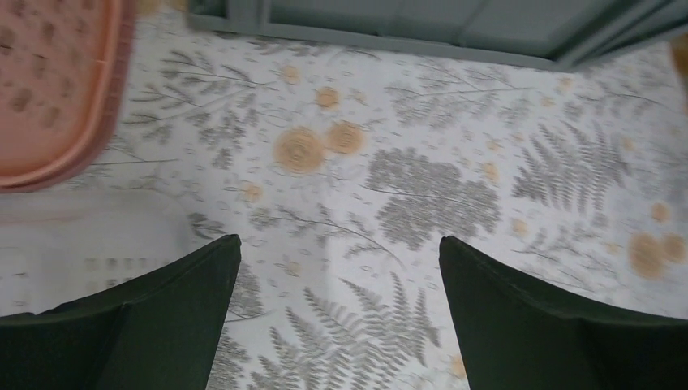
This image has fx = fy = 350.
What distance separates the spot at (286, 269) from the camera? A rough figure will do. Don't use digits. Twenty-seven centimetres
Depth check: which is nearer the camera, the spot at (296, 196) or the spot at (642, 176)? The spot at (296, 196)
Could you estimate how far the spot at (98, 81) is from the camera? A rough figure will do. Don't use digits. Twenty-five centimetres
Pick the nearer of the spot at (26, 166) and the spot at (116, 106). The spot at (26, 166)
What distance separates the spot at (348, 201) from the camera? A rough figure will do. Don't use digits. Twenty-nine centimetres
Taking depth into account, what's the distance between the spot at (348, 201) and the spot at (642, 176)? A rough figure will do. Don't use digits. Thirty-three centimetres
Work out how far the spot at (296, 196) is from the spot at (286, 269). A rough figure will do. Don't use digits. Six centimetres
